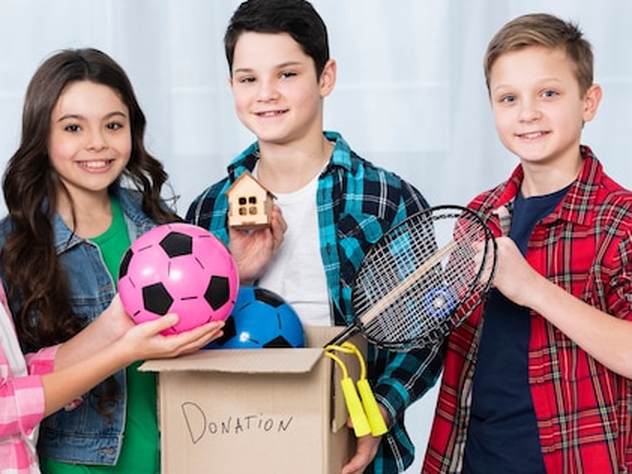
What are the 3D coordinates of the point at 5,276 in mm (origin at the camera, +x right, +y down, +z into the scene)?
(-546, 70, 1844)

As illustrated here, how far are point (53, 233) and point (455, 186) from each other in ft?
5.97

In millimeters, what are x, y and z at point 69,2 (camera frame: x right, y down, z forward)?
(-793, -757, 3405)

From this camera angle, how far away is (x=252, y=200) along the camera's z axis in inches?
71.7

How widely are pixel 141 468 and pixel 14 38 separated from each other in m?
2.01

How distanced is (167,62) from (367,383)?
6.43 ft

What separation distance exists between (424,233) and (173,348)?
46 centimetres

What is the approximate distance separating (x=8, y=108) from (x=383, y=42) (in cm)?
124

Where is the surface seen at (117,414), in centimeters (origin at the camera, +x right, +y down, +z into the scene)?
(-35, 31, 184)

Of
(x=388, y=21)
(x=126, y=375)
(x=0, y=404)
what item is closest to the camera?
(x=0, y=404)

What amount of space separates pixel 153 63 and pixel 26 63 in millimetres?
430

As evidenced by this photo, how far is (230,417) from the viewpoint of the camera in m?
1.63

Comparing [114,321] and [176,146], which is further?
[176,146]

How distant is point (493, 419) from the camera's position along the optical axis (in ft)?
5.97

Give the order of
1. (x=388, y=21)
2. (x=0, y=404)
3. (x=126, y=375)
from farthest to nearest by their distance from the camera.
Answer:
(x=388, y=21)
(x=126, y=375)
(x=0, y=404)

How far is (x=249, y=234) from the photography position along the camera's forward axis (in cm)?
192

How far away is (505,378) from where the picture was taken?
1806 mm

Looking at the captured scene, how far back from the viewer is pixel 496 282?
165cm

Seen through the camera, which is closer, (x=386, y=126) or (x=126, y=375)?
(x=126, y=375)

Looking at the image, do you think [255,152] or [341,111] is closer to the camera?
[255,152]

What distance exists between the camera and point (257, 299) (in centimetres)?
178

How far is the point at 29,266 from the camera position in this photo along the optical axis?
6.02 feet

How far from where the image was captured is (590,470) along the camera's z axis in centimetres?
169
